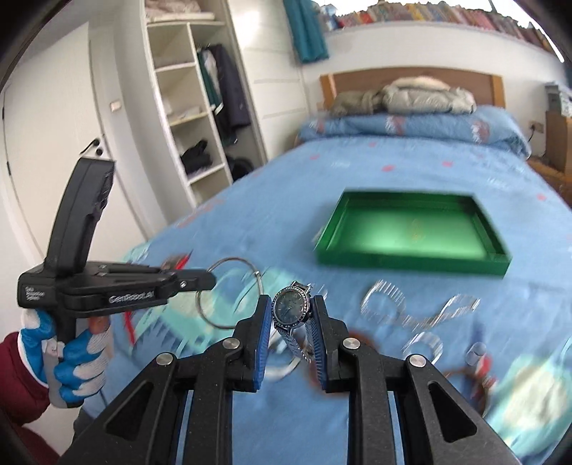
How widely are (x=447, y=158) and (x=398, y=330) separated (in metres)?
0.80

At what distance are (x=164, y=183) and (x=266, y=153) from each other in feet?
2.51

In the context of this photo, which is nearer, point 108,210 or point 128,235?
point 108,210

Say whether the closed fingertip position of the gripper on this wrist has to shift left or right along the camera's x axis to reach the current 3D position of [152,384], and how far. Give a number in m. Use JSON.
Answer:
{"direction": "left", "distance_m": 0.044}

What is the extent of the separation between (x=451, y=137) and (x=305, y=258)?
119.5 cm

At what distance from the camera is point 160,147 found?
1.00 metres

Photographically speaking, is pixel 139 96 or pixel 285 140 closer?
pixel 139 96

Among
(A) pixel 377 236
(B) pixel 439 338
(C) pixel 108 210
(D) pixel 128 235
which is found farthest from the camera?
(D) pixel 128 235

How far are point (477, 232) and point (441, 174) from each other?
335mm

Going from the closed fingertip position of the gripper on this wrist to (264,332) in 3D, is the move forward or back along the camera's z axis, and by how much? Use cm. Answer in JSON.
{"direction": "back", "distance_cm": 4.2}

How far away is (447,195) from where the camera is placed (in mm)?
369

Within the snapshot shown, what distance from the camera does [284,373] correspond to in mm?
216

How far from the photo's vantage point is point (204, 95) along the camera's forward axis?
3.559 ft

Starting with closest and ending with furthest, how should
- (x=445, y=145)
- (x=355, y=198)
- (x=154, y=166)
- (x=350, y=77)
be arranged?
(x=355, y=198)
(x=445, y=145)
(x=154, y=166)
(x=350, y=77)

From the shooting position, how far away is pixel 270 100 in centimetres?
144.1

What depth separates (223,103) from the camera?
123.3 cm

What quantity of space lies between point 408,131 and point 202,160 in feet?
4.21

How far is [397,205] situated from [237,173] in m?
1.38

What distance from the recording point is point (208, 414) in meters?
0.04

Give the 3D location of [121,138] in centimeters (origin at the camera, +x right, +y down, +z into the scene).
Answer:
(-120.4, -74.9, 107.7)

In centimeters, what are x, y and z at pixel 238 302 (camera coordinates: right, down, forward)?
(-8.0, 8.8, 31.9)

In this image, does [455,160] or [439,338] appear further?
[455,160]

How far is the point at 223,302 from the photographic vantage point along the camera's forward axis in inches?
12.88

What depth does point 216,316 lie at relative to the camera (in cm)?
30.8

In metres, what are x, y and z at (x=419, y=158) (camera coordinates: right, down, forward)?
(0.488, -0.324, 0.691)

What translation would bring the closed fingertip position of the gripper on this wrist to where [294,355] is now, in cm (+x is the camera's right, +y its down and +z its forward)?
(0.2, 9.2, 10.3)

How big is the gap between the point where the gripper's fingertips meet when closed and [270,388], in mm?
144
